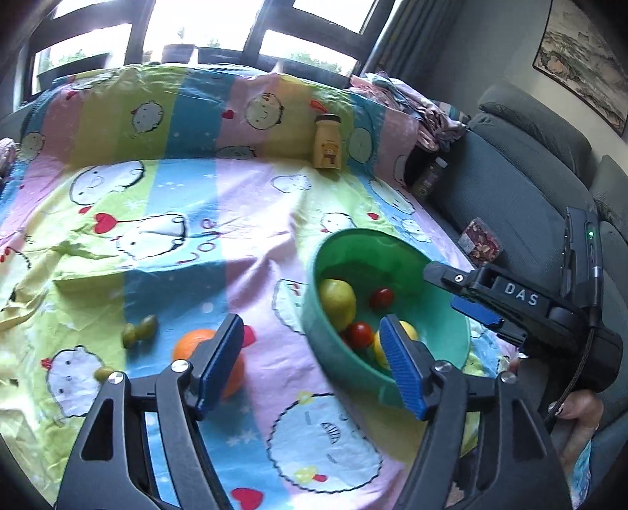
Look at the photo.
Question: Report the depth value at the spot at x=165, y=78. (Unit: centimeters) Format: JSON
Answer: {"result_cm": 34.6}

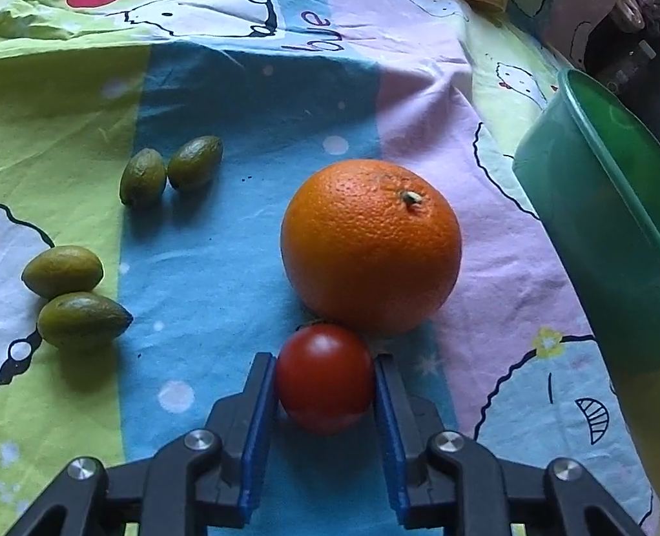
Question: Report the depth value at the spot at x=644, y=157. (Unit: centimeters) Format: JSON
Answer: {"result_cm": 24.1}

